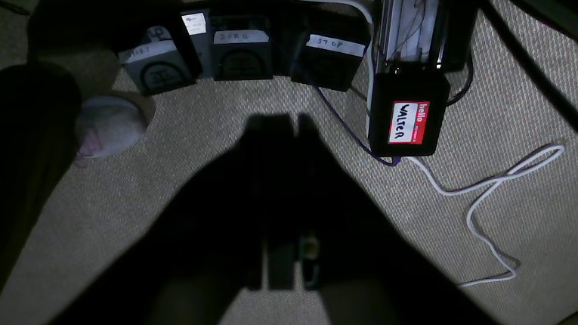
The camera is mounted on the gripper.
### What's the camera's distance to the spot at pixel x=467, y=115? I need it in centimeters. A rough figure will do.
Its depth is about 71 centimeters.

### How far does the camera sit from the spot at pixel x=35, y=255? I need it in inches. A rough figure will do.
About 37 inches.

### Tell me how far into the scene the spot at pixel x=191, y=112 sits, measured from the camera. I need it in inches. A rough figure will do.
It's about 27 inches away.

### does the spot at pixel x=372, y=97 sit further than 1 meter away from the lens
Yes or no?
No

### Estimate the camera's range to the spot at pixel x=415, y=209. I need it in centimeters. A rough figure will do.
I'd estimate 85 centimeters.

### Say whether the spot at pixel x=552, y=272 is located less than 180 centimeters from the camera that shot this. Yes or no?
Yes

